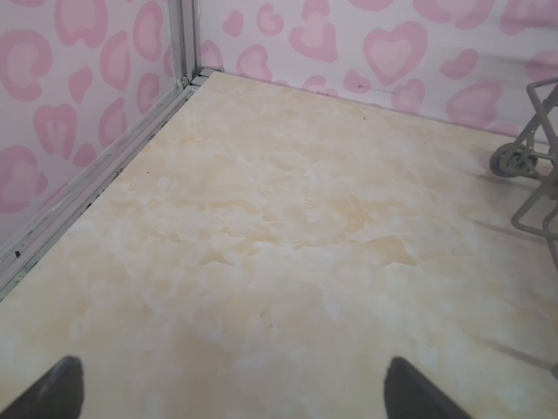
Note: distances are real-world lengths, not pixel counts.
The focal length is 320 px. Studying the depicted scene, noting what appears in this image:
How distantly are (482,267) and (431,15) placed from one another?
10.93 inches

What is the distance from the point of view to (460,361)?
0.24 m

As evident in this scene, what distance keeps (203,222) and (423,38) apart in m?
0.34

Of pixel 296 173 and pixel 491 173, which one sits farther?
pixel 491 173

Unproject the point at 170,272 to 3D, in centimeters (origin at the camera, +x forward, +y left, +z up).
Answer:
(24.2, 8.7, -4.6)

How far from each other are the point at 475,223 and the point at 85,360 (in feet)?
1.11

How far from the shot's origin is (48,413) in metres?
0.07

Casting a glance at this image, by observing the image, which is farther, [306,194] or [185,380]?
[306,194]

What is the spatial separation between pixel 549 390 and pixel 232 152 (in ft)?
0.97

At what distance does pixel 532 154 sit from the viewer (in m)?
0.36

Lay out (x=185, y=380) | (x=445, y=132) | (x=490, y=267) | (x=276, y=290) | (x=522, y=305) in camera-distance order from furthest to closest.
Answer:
(x=445, y=132), (x=490, y=267), (x=522, y=305), (x=276, y=290), (x=185, y=380)

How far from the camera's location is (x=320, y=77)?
0.47 m

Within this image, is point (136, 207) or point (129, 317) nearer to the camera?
point (129, 317)

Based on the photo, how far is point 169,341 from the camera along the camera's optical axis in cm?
21.0

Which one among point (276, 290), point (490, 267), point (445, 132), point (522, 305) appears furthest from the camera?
point (445, 132)

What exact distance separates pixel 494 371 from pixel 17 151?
41.7 cm

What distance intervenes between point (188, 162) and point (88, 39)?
0.550 ft

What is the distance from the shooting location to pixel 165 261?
0.813 ft

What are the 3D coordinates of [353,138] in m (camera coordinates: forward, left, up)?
(0.389, -0.083, 0.079)

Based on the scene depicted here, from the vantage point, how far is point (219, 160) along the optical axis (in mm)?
335

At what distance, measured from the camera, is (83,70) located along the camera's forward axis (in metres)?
0.32

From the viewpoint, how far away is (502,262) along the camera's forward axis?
0.30 m

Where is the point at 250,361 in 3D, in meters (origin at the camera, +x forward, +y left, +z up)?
(0.212, 0.021, -0.093)
